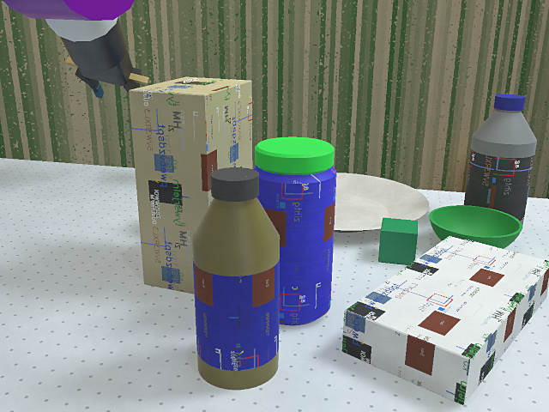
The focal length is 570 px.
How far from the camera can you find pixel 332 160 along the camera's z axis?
416 millimetres

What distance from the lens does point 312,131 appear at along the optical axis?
2.999 meters

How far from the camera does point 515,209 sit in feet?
2.010

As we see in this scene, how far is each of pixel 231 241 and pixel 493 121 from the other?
38.7 centimetres

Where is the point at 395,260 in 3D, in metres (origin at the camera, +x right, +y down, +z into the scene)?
(0.117, 0.053, 0.549)

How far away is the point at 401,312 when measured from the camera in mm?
397

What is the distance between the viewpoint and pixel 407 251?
0.543 meters

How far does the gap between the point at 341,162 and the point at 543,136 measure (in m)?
1.217

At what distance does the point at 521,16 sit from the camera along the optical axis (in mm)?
3010

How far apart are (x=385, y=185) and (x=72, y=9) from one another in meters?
0.428

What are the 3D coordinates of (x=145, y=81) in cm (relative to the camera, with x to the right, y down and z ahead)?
(-16.4, -15.8, 72.0)

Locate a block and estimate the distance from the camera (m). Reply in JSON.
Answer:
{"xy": [398, 241], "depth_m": 0.542}

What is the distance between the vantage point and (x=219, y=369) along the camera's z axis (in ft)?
1.205

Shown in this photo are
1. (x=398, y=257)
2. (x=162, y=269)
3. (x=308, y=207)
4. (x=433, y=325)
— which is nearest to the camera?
(x=433, y=325)

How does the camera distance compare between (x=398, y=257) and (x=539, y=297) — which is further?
(x=398, y=257)

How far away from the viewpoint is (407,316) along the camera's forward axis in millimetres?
392

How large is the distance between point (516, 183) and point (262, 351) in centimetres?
37.4

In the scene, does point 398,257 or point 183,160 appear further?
point 398,257

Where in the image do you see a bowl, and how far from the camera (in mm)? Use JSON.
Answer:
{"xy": [475, 225], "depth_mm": 615}
